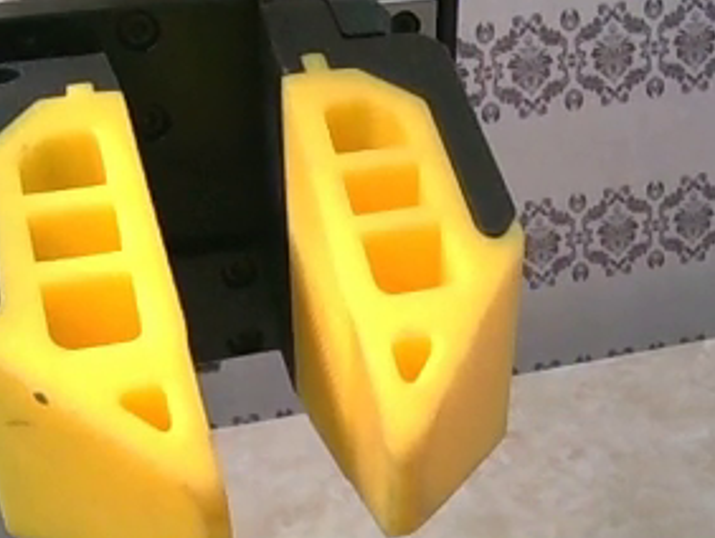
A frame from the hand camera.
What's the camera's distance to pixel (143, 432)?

roughly 105 millimeters

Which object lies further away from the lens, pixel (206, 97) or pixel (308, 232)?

pixel (206, 97)

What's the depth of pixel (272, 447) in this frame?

roughly 660 millimeters

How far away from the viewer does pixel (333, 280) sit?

roughly 122 millimeters

